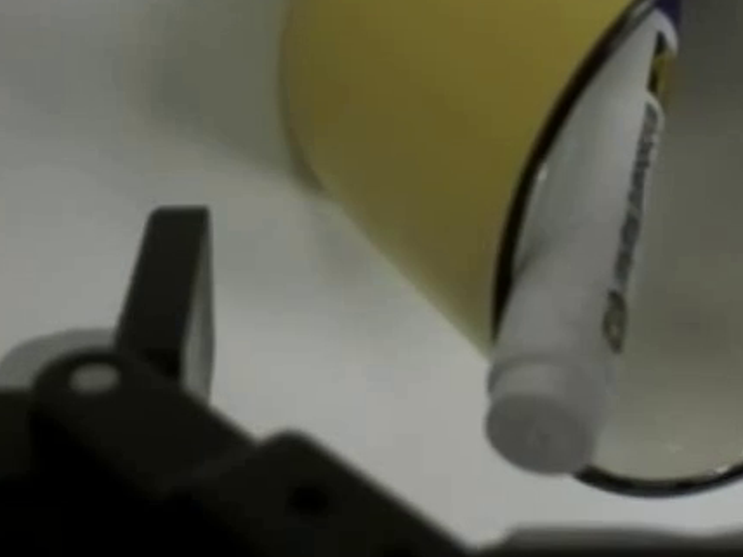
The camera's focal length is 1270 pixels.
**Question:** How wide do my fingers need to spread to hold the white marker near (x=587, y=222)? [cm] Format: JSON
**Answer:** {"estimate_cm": 1.5}

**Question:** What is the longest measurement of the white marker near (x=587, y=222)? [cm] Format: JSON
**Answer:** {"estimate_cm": 5.5}

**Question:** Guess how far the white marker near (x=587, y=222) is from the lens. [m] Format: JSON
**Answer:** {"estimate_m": 0.163}

